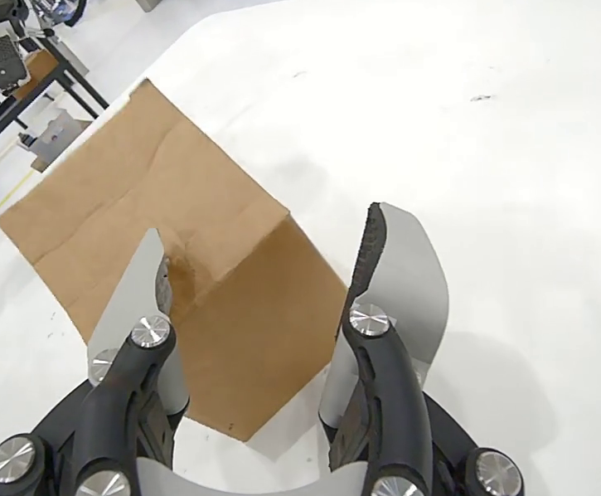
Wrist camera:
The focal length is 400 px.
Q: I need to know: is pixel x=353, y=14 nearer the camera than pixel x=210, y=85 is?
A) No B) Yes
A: B
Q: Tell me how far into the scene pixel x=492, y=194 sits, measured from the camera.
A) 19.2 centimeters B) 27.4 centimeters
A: A
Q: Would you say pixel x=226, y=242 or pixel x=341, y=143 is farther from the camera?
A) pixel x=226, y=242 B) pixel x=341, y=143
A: B
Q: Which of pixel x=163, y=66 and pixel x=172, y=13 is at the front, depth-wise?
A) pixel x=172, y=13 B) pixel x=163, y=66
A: B
